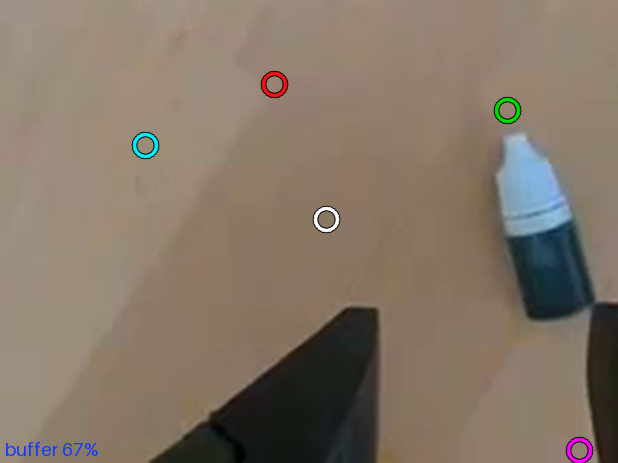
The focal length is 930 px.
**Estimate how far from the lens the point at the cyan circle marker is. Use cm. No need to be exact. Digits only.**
25

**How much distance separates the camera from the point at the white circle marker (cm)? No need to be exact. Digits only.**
26

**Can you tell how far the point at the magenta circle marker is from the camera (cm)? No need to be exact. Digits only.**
27

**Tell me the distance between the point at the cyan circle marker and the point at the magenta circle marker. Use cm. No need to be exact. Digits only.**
15

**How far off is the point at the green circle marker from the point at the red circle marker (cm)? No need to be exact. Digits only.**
7

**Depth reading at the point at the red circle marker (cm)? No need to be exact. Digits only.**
25

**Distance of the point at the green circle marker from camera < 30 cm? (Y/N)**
Y

